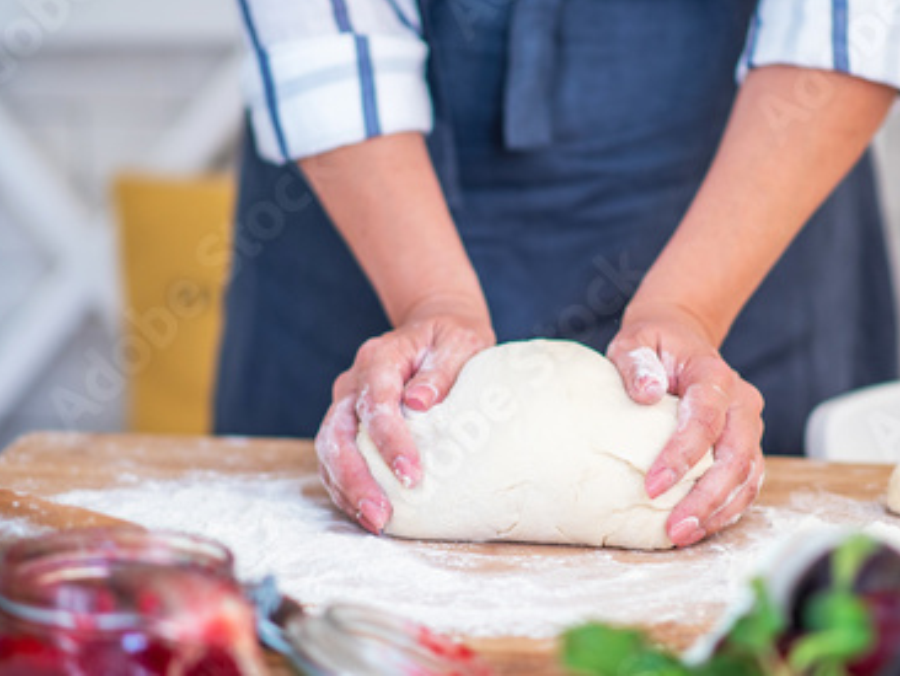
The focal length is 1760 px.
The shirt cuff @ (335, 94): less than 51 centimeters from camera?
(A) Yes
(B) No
B
